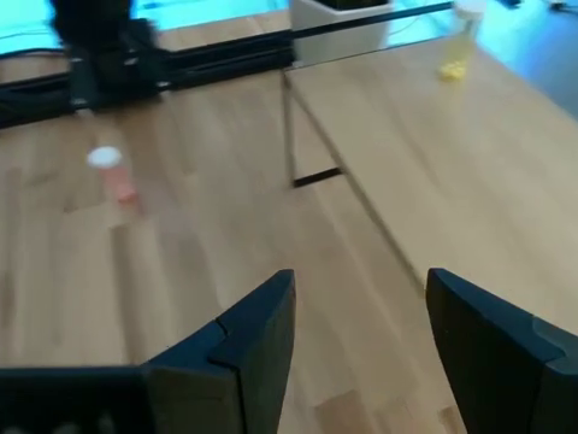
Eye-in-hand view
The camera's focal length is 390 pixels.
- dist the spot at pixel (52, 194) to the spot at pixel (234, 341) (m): 0.48
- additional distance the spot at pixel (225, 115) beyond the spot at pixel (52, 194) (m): 0.08
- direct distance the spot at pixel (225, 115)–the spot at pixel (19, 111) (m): 0.26
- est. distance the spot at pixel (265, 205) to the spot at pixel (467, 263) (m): 0.26
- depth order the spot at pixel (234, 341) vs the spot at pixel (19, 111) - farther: spot at pixel (19, 111)
